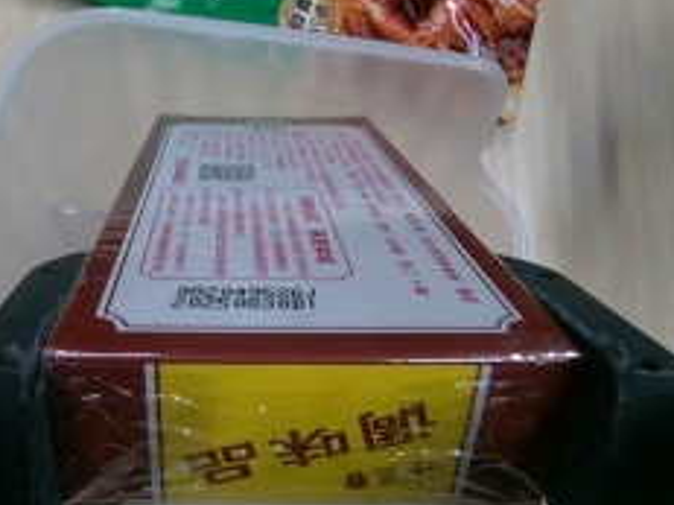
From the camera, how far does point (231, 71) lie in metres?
0.164

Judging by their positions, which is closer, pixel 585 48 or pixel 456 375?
pixel 456 375

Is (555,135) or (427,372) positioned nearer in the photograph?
(427,372)

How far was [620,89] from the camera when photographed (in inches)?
11.74

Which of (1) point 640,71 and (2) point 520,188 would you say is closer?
(2) point 520,188

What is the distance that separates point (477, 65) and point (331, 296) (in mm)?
106

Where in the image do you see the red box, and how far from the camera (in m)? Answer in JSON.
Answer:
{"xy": [301, 307], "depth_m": 0.077}

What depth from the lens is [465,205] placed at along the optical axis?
20.3 cm

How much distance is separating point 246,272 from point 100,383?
0.025 metres

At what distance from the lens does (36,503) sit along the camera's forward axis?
0.065 metres

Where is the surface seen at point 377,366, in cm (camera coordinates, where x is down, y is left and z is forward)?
(1.2, -0.4, 7.0)

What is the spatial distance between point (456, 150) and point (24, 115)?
11.7cm

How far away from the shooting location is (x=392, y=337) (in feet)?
0.241

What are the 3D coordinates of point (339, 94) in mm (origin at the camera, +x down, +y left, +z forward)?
(-42, 0, 171)

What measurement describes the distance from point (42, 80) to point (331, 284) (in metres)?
0.106

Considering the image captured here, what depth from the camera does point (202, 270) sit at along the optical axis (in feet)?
0.271

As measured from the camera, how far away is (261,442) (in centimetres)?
7.1

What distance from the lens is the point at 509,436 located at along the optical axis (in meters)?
0.077
